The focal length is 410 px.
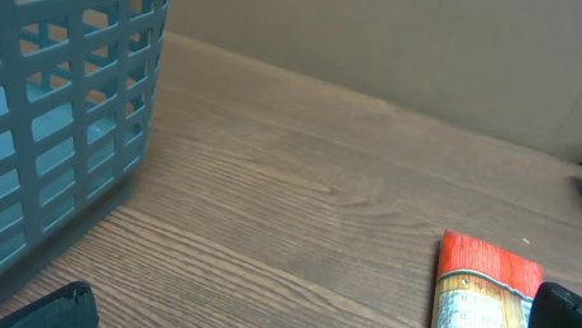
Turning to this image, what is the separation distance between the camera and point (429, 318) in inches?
11.90

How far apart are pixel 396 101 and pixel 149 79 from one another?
429mm

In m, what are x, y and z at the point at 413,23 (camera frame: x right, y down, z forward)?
(0.170, -0.196, 0.563)

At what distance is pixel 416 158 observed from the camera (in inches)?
19.33

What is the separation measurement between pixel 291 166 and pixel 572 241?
0.986 ft

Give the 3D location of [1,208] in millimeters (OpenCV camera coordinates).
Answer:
(-141, 22, 204)

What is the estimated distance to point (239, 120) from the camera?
1.600 feet

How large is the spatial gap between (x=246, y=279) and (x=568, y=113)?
1.637ft

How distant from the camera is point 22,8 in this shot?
0.553 ft

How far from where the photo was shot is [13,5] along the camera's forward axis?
0.165 m

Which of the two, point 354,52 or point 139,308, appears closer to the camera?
point 139,308

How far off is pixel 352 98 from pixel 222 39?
248mm

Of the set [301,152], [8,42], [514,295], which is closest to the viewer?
[8,42]

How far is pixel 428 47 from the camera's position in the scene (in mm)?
570

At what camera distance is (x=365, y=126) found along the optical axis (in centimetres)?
53.5

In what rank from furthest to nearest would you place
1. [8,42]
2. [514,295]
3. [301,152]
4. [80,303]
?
[301,152]
[514,295]
[8,42]
[80,303]

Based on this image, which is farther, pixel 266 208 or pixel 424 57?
pixel 424 57

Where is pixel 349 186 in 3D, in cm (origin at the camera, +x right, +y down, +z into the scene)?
(6.1, 2.3, 42.0)

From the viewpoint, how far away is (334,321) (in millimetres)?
286

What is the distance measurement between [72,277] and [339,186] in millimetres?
245

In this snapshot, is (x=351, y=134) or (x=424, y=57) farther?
(x=424, y=57)

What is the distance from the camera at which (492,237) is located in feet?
1.289

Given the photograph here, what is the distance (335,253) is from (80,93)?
0.221 m
